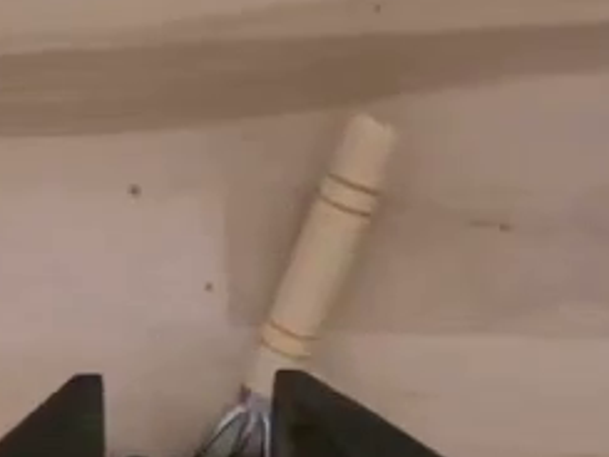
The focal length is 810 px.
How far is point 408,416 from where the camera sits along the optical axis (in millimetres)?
272

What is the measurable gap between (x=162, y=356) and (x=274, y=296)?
44 millimetres

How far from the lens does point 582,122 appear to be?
0.839ft

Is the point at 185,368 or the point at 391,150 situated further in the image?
the point at 185,368

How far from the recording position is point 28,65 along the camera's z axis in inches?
10.16

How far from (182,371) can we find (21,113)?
0.104 meters

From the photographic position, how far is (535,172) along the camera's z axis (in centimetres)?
25.8

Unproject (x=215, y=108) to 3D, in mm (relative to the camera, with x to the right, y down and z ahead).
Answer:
(-29, -38, 258)

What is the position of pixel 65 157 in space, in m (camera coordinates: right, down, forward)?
(-0.080, -0.024, 0.263)

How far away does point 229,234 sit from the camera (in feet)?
0.868

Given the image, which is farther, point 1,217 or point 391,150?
point 1,217

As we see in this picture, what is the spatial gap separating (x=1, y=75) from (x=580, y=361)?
20.4 cm

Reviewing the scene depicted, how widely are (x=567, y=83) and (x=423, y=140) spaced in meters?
0.041

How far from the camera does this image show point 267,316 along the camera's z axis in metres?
0.262

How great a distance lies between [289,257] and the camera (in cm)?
26.5

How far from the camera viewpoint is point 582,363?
0.875 ft

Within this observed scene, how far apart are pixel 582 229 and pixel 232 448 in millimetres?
128

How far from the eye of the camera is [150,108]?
25.9 cm

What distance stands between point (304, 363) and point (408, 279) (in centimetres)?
4.2

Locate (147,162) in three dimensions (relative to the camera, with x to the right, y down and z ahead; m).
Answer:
(-0.051, -0.022, 0.262)
